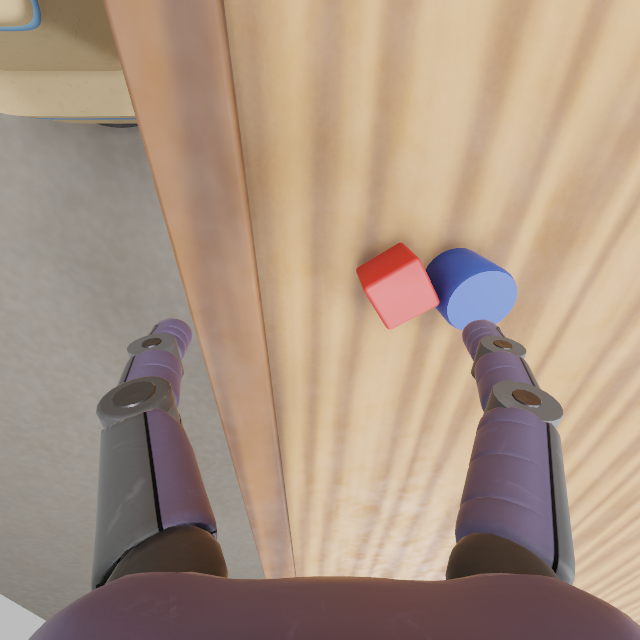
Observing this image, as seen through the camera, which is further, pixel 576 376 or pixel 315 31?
pixel 576 376

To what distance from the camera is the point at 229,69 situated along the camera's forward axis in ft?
0.59

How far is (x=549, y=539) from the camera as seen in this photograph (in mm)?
49

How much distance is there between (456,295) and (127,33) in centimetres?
28.1

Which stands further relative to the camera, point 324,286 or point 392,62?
point 324,286

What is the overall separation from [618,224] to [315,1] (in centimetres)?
30.7

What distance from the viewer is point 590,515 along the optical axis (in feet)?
1.77

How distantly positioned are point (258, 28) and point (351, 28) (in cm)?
6.1

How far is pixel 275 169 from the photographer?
221mm

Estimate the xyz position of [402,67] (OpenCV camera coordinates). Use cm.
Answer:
(5.7, -17.5, 19.1)

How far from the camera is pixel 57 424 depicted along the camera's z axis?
1.55 meters

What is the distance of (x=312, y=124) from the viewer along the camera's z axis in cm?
20.6

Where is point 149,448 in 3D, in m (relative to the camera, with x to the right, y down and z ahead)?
(-0.040, 0.030, 0.064)

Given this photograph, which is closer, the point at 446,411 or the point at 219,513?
the point at 446,411

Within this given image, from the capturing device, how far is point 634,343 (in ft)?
1.06

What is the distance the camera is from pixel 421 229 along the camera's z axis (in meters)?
0.25

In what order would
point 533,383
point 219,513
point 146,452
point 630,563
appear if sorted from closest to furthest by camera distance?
point 146,452 → point 533,383 → point 630,563 → point 219,513

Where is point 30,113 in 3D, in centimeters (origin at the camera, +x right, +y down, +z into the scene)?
(-72.2, -51.5, 68.6)

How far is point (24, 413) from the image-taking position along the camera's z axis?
4.912ft

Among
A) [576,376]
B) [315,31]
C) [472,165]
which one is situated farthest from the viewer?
[576,376]

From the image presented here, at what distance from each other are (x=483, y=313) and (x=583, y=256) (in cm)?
13.4

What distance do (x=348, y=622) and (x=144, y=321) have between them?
143.0cm

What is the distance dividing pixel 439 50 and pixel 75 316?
5.065 ft
